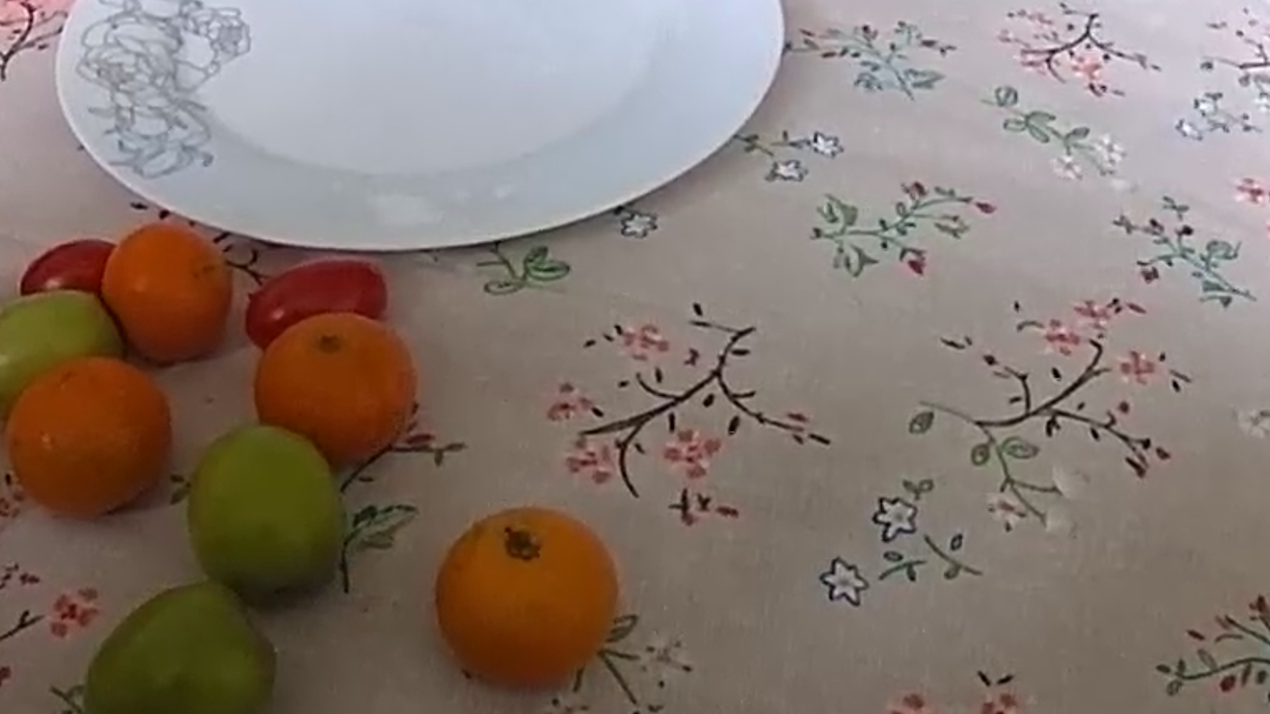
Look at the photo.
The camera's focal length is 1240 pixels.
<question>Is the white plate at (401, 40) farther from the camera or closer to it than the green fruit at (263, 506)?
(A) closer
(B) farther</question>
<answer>B</answer>
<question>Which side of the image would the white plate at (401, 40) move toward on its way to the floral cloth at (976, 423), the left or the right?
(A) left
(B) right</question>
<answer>B</answer>
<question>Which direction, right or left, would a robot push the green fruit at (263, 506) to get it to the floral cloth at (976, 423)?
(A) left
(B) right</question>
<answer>B</answer>
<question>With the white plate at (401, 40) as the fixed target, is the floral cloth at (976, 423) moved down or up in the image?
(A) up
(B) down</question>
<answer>A</answer>
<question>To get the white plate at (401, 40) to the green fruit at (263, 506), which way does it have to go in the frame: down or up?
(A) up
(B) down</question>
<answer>B</answer>
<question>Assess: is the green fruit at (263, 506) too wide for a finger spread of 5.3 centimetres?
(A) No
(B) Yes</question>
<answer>A</answer>
